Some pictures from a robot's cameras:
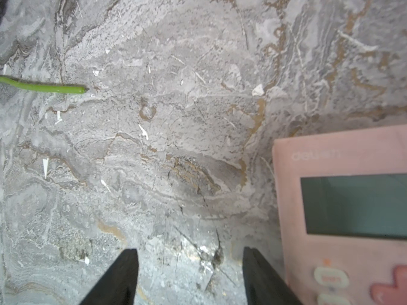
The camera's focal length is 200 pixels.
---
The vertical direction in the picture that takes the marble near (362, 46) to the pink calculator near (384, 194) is down.
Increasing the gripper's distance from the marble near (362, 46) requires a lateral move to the left.
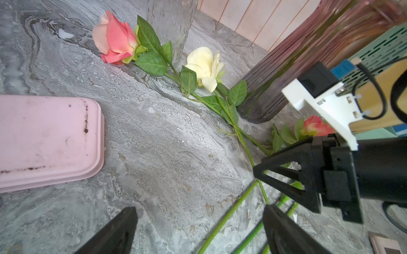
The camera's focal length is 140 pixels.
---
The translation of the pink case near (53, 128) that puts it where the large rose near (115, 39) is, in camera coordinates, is 3.9 cm right, 11.6 cm up and 4.5 cm forward.
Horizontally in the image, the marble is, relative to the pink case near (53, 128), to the right.
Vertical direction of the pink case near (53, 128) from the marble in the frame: up
